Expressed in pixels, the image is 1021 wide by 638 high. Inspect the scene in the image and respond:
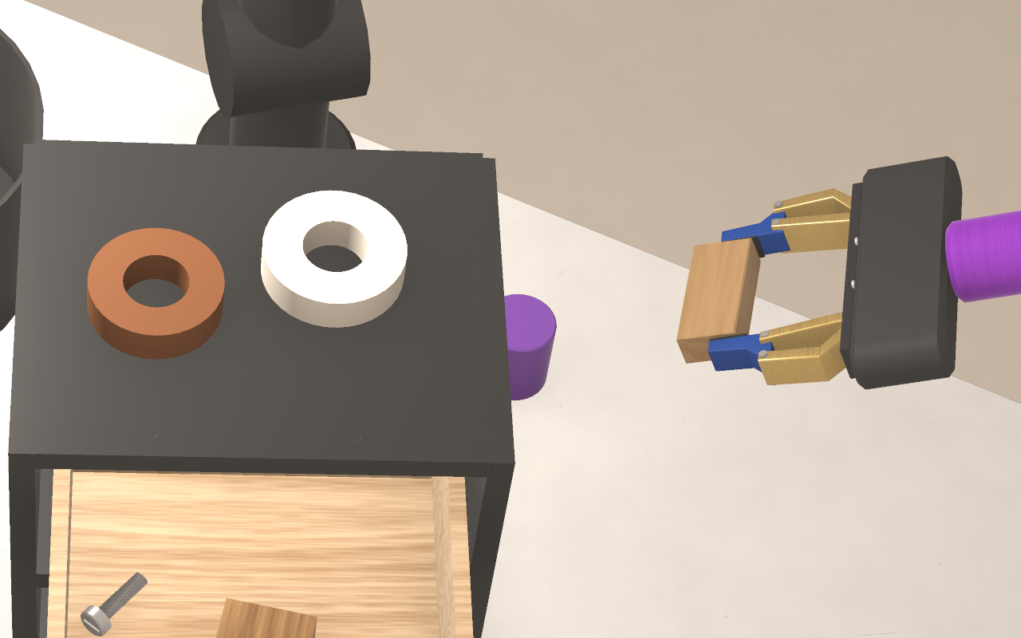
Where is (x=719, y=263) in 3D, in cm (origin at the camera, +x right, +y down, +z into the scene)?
(11.6, -3.1, 177.4)

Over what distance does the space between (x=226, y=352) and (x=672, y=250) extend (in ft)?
4.21

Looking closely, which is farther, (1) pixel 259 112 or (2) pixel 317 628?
(1) pixel 259 112

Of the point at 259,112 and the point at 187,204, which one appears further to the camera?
the point at 259,112

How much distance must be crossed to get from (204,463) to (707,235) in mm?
1346

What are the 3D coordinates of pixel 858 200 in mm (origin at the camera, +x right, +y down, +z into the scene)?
(192, -65, 1772)

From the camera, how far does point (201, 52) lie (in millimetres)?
2882

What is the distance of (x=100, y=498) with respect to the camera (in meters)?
1.61

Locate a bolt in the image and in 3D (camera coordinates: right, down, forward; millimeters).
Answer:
[111, 606], at (-194, 140, 1562)

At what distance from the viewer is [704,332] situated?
173.8 centimetres

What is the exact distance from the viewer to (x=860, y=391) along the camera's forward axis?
6.092 feet

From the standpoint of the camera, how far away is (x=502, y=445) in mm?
1535

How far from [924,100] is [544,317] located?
121.3cm

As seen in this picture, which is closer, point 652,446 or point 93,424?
point 93,424

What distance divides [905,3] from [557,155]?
0.40m

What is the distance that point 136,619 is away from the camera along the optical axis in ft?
5.16

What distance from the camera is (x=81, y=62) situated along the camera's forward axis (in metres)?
1.94

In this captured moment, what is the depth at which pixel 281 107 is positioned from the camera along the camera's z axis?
5.871 ft
